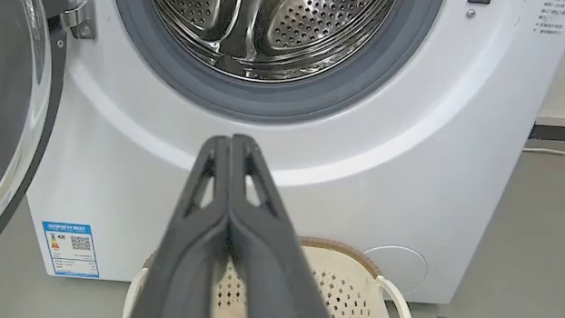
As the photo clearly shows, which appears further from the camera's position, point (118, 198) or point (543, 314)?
point (543, 314)

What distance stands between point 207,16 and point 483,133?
0.52 m

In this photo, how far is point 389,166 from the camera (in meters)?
0.55

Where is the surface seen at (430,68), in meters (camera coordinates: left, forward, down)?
(-0.159, 0.494, -0.099)

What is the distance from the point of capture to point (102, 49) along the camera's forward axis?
0.47m

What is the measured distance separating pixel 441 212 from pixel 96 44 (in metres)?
0.46

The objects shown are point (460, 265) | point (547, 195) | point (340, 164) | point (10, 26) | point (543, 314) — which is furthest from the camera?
point (547, 195)

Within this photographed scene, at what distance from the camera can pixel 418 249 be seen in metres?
0.63

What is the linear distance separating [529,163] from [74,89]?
1010 mm

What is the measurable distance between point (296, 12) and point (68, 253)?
0.55 metres

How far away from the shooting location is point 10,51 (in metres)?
0.29

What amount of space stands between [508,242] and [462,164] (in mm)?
409

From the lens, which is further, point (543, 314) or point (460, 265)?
point (543, 314)

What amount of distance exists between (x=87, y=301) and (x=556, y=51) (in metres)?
0.68

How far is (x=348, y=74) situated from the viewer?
0.50m

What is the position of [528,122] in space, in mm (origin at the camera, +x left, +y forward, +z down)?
(-270, 512, -41)

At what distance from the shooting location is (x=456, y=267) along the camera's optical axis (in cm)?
65.2

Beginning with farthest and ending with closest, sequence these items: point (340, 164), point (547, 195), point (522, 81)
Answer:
point (547, 195)
point (340, 164)
point (522, 81)

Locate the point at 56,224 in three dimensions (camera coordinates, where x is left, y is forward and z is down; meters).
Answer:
(0.307, 0.587, 0.091)

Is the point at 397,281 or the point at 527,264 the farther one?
the point at 527,264

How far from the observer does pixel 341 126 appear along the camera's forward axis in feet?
1.74

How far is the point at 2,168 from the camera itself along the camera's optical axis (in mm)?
311

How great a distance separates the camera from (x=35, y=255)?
710 mm
